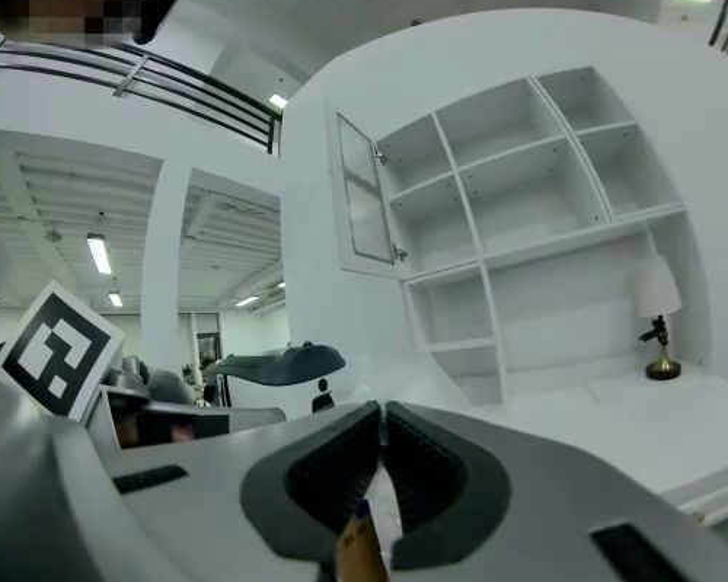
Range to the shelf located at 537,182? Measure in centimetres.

70.6 centimetres or so.

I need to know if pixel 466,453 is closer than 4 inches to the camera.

yes

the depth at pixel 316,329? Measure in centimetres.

Maybe 150.8 centimetres.

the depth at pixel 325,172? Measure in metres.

Pixel 325,172 sits about 1.571 metres away.

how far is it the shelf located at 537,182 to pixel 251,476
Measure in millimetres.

I get 1115 millimetres.

